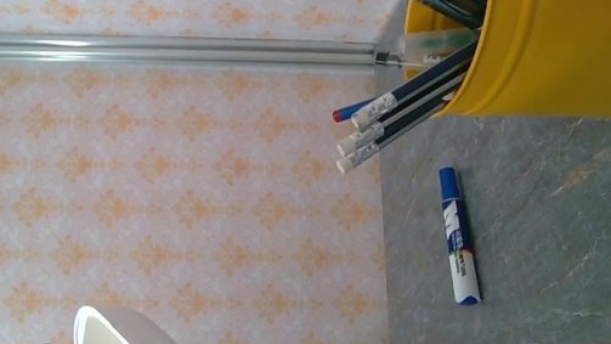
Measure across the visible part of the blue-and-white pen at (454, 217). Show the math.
Actual size ≈ 12.7 cm
Endpoints: (446, 168), (468, 304)
Apparent size = √((468 − 446)² + (304 − 168)²) = 138 px
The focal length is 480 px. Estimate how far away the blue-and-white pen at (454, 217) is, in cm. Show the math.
Depth = focal length × actual size / apparent size = 480 × 12.7 / 138 = 44.2 cm
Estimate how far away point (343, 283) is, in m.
0.73
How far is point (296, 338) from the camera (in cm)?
71.3
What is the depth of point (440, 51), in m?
0.25
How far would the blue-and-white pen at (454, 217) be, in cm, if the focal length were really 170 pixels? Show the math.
Depth = focal length × actual size / apparent size = 170 × 12.7 / 138 = 15.6 cm
